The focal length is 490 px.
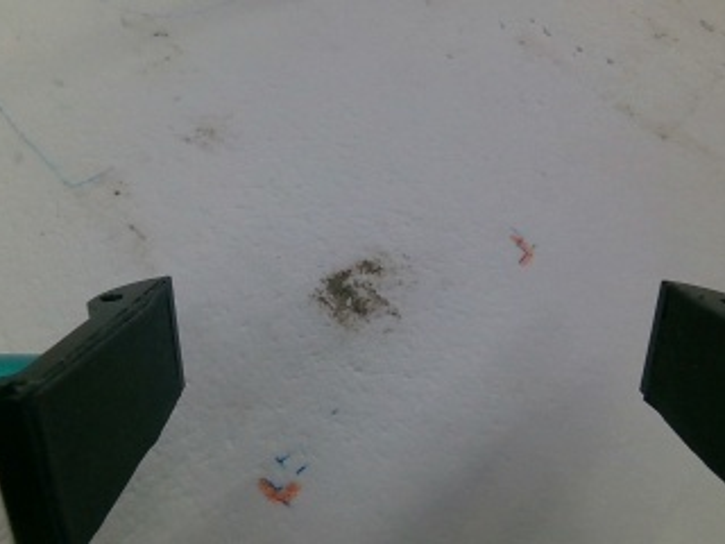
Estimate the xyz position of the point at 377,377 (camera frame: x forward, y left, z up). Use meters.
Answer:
(0.127, -0.004, -0.027)

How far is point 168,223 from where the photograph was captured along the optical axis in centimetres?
14.3

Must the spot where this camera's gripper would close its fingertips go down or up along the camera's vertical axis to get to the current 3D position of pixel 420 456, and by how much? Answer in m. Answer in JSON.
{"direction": "down", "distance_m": 0.037}

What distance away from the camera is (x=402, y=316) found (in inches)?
5.40

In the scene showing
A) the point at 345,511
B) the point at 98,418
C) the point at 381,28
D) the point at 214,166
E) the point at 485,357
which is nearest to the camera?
the point at 98,418

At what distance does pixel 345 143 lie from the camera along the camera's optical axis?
168mm

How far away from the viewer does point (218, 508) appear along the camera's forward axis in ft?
0.35

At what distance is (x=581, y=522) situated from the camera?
115 mm

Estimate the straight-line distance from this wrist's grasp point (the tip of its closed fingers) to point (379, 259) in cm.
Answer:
3.5

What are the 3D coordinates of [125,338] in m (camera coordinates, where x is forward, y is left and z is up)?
(0.074, 0.036, -0.010)

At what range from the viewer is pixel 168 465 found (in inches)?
4.32

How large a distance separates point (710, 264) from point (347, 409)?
0.13 meters

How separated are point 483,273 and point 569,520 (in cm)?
6.8

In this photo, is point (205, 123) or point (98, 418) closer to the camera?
point (98, 418)

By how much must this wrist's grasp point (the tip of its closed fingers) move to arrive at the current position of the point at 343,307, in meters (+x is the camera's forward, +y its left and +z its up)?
(0.023, 0.015, -0.002)

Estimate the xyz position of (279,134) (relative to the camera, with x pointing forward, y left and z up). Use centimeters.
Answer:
(16.6, 2.8, 4.6)

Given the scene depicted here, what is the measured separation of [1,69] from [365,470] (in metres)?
0.18

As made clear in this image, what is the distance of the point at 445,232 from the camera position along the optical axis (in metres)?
0.15

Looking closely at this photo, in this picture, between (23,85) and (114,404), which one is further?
(23,85)

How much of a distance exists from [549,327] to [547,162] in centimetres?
6.8

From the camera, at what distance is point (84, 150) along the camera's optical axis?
5.99 inches

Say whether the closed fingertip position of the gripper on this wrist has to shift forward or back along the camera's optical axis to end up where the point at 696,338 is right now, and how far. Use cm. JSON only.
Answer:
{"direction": "back", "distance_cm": 3.0}

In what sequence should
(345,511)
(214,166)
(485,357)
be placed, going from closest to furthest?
(345,511) < (485,357) < (214,166)

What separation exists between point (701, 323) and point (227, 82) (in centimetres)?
16.1

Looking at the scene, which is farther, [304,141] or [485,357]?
[304,141]

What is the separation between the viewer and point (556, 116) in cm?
19.1

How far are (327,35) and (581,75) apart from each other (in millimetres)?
108
